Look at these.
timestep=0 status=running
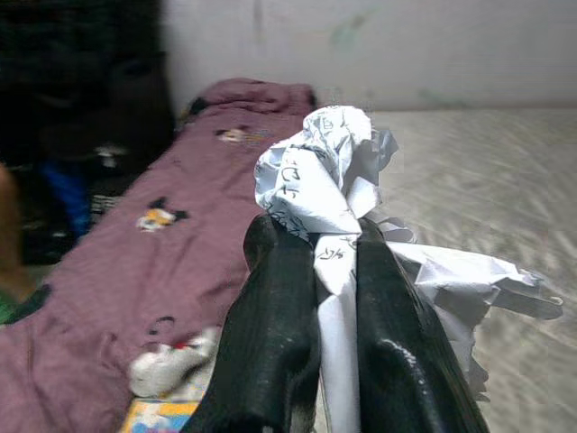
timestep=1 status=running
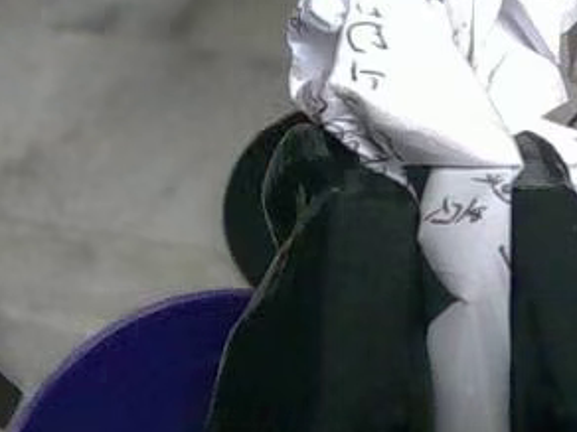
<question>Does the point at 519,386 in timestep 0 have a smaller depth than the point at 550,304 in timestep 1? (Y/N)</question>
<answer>N</answer>
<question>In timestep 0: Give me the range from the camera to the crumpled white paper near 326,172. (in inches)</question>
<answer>about 3.4 inches</answer>
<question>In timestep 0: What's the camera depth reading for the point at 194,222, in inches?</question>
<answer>about 32.4 inches</answer>
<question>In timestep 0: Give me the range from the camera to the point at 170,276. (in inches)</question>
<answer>about 26.9 inches</answer>
